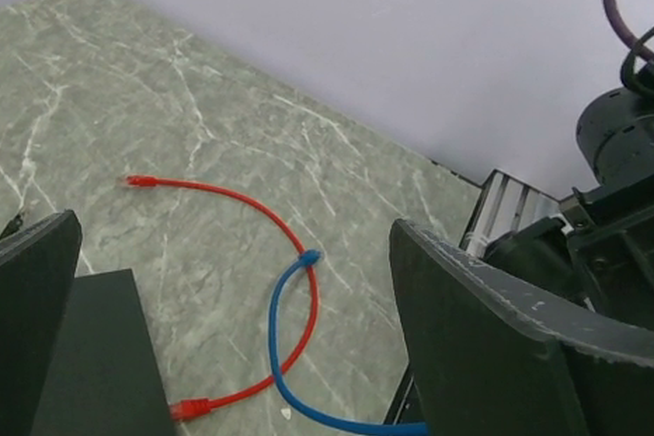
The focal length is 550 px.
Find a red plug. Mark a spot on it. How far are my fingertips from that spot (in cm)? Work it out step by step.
Where the fingertips would meet: at (233, 230), depth ≈ 14.9 cm
Red plug: at (187, 410), depth ≈ 41.9 cm
Forward = object depth - fingertip depth = 41.9 - 14.9 = 27.0 cm
Right of the fingertips ≈ -4.6 cm
Down from the fingertips ≈ 17.1 cm
Straight-line distance = √(forward² + right² + down²) = √(27.0² + (-4.6)² + 17.1²) = 32.3 cm
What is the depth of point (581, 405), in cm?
6.1
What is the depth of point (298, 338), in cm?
50.5
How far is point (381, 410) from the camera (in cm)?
47.2
